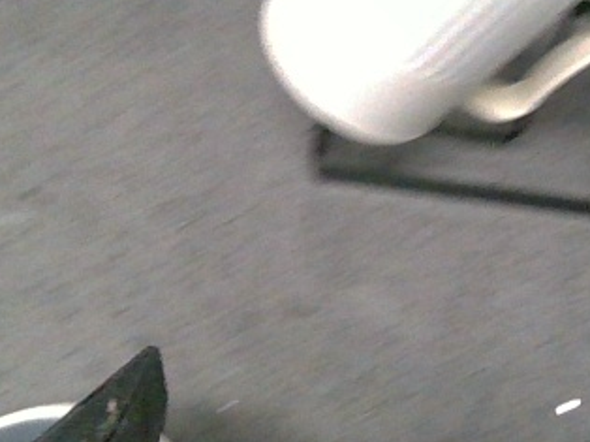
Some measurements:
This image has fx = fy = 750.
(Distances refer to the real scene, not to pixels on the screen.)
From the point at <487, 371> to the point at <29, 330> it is 0.185 m.
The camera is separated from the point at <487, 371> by 0.291 m.
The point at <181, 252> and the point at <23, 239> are 0.070 m apart.
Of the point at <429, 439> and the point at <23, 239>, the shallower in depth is the point at <429, 439>.
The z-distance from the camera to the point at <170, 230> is 0.334 m.
